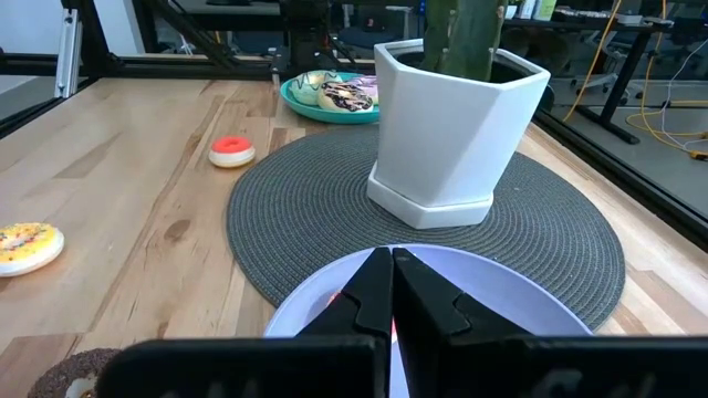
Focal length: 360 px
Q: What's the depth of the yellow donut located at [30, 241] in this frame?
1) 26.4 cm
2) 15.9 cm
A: 1
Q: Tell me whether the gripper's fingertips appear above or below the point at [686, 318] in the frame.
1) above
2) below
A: 1
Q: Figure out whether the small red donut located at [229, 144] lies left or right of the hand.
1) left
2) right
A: 1
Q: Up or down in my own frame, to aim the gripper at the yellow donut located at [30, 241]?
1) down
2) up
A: 1
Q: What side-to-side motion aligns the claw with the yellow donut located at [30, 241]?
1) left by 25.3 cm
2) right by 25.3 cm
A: 1
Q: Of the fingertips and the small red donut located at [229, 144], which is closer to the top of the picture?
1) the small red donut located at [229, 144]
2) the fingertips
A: 1
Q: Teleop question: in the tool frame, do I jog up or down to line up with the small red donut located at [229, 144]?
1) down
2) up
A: 1
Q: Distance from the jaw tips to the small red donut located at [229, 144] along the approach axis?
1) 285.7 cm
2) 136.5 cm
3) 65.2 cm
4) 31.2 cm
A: 4
